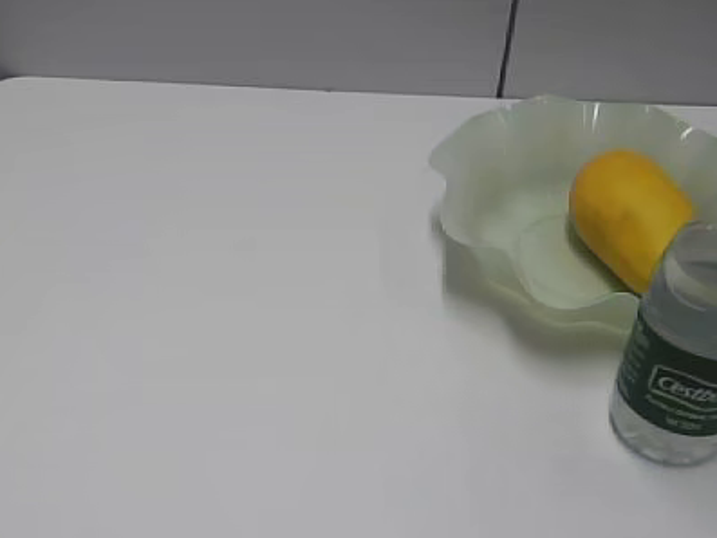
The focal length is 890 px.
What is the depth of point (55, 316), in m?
0.505
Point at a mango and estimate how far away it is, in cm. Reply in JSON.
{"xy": [629, 210], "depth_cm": 51.9}
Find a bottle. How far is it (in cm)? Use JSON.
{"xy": [705, 340], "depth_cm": 39.3}
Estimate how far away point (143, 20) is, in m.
0.649
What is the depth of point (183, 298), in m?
0.520
